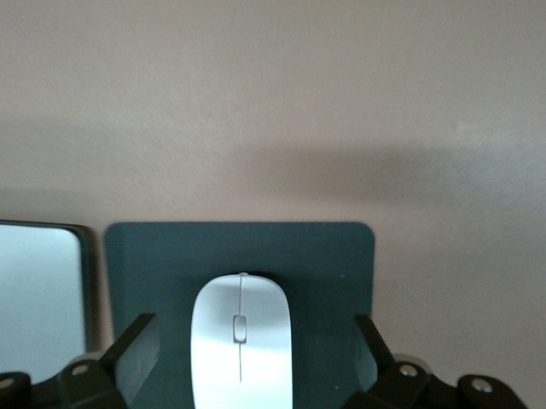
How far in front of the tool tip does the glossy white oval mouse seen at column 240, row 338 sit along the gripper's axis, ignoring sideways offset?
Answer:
Approximately 0.7 inches.
